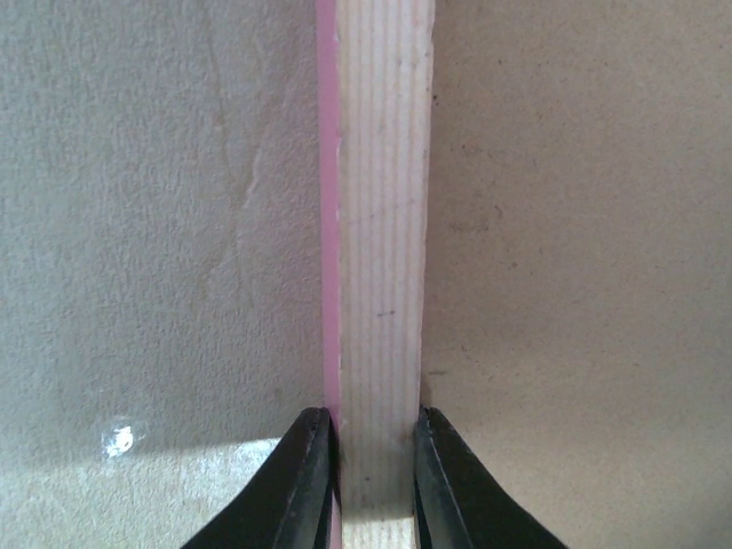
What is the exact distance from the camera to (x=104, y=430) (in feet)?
0.292

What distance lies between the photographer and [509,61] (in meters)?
0.082

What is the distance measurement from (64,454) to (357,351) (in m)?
0.065

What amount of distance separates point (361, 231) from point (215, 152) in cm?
3.3

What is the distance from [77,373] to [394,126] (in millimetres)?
75

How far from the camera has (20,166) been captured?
7.4 centimetres

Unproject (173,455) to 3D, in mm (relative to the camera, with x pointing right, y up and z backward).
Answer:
(-41, -38, -94)

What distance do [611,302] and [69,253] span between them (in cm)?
11.2

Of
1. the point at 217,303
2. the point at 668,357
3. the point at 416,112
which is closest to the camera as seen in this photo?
the point at 416,112

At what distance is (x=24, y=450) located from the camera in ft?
0.283

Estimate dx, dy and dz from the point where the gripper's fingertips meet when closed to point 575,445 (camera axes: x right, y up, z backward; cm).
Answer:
(5.1, -0.9, -1.5)

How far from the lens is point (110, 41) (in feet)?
0.238

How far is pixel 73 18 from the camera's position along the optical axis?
0.071m

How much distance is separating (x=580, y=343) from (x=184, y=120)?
95 millimetres

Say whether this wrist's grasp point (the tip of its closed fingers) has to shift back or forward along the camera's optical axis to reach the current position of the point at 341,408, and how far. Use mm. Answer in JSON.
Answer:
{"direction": "back", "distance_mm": 20}

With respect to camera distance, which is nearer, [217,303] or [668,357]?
[217,303]

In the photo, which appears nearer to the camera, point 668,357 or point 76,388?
point 76,388

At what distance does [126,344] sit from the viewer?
0.086m

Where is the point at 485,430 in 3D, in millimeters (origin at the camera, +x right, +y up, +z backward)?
(27, -36, -103)

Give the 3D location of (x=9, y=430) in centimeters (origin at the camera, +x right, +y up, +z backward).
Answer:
(-6.8, -3.0, -8.5)

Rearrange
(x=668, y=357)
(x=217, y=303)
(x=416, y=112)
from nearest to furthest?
(x=416, y=112)
(x=217, y=303)
(x=668, y=357)

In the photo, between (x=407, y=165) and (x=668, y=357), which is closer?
(x=407, y=165)

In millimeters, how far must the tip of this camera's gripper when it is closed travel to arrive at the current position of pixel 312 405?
15

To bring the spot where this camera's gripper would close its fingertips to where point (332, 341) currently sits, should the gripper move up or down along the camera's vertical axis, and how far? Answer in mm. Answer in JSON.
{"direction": "up", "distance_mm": 22}

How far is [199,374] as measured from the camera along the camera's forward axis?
91 mm

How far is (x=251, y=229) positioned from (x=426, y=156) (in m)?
0.037

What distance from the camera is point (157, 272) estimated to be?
84 millimetres
